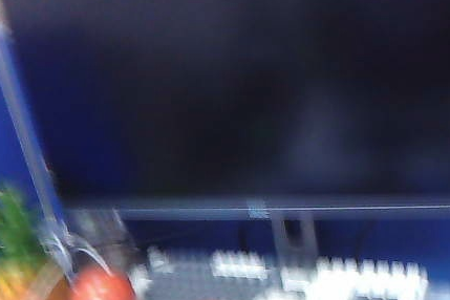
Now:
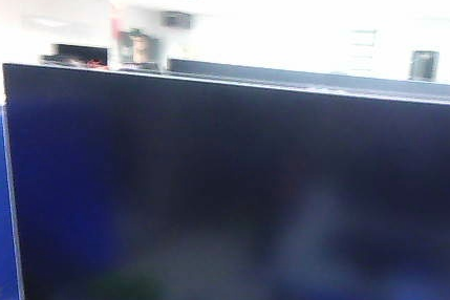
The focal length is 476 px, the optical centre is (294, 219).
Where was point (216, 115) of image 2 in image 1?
out of view
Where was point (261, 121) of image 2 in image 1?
out of view
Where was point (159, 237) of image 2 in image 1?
[172, 59]
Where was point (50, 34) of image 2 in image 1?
hidden
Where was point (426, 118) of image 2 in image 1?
out of view
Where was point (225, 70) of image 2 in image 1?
out of view
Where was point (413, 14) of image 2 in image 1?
out of view
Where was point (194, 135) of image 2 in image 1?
out of view
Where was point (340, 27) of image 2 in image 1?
out of view
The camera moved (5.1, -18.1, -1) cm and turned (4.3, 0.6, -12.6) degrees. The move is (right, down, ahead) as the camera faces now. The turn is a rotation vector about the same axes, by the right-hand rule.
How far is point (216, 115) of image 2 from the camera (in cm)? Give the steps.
In image 1: out of view, so can't triangulate
Depth ≈ 47.2 cm
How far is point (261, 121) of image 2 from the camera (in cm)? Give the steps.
In image 1: out of view, so can't triangulate
Depth ≈ 45.4 cm
